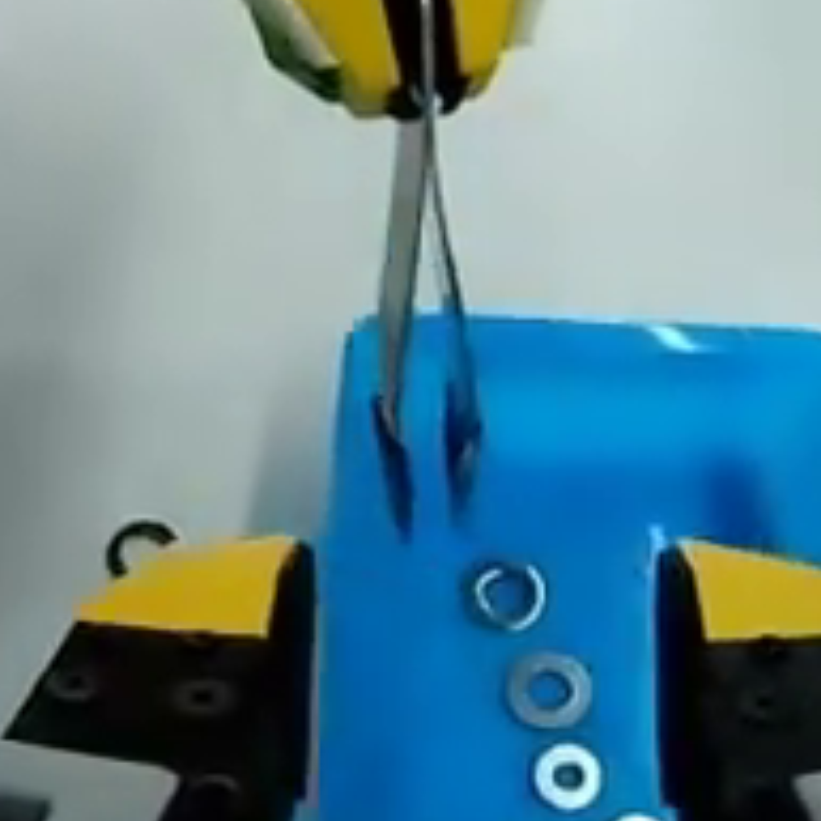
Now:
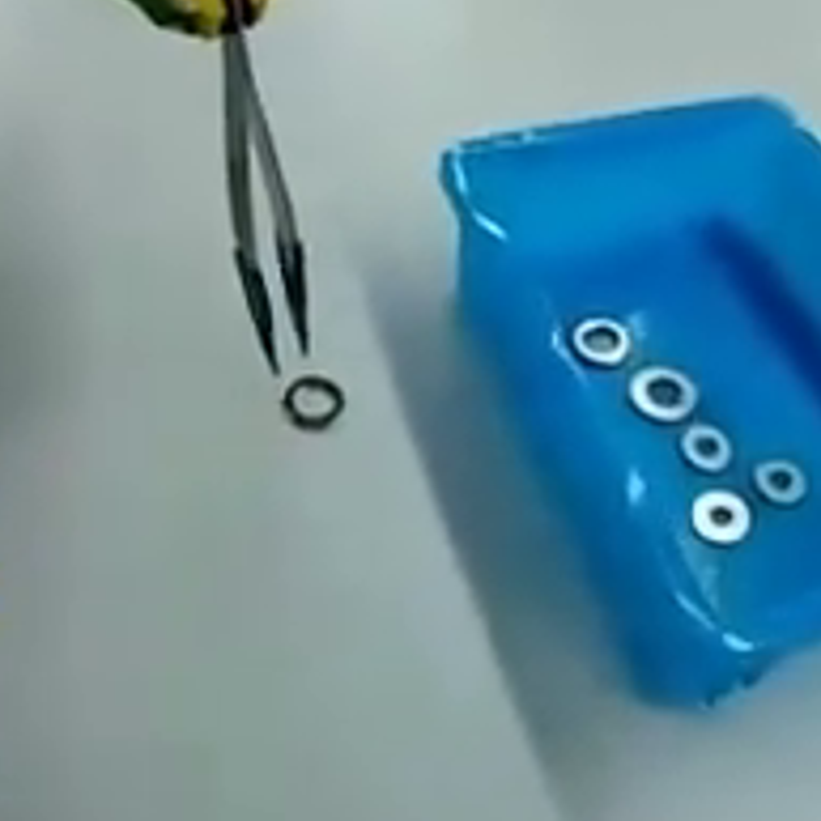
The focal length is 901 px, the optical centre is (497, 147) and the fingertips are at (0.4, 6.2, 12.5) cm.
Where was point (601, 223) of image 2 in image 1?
[589, 439]
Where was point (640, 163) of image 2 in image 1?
[661, 380]
